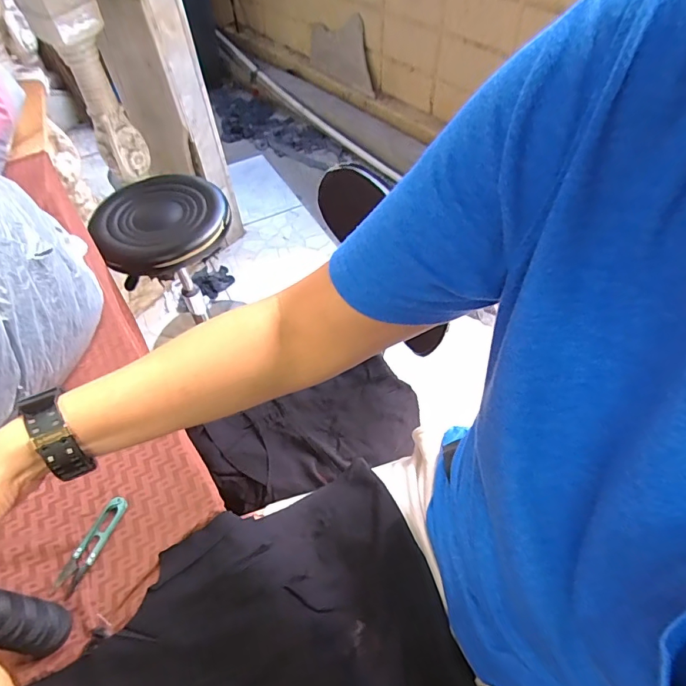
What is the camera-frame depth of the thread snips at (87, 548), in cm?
46.7
